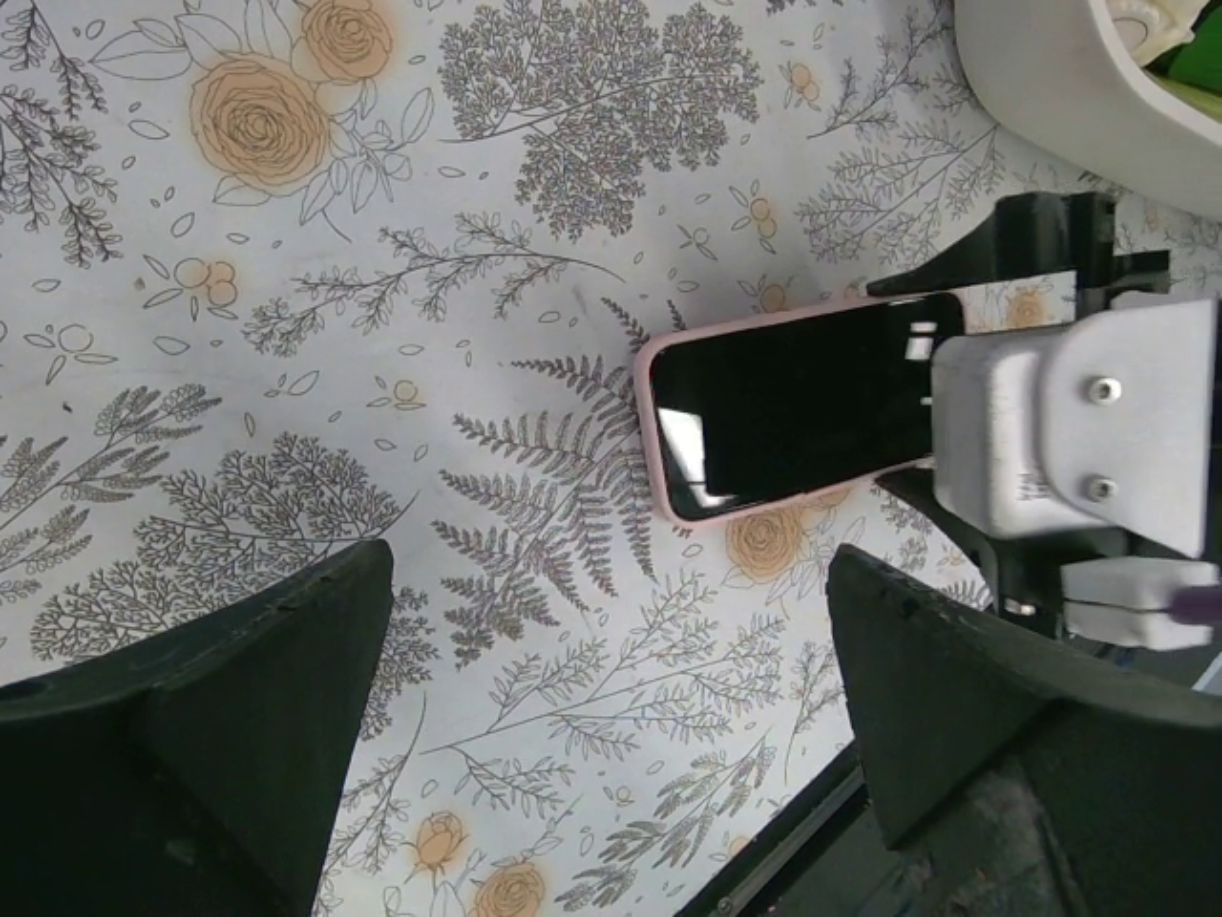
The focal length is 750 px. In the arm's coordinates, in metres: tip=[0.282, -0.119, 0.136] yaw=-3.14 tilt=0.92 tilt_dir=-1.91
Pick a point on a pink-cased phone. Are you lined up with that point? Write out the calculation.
Pink-cased phone: at (652, 438)
Going straight down, the gripper lands at: (462, 512)
Offset right in the picture ≈ 0.070 m
Offset up in the picture ≈ 0.027 m
Picture right, in the arm's axes = (cos(yaw), sin(yaw)) = (cos(-3.14), sin(-3.14)) = (-1.000, -0.002)
Picture up, in the arm's axes = (-sin(yaw), cos(yaw)) = (0.002, -1.000)
Move = offset right · picture right + offset up · picture up = 0.070 · (-1.000, -0.002) + 0.027 · (0.002, -1.000) = (-0.070, -0.027) m
Goal = tip + move = (0.282, -0.119) + (-0.070, -0.027) = (0.212, -0.146) m
Distance to move = √((-0.070)² + (-0.027)²) = 0.075 m
Lined up (within 0.02 m)? 0.075 ≥ 0.02, so no
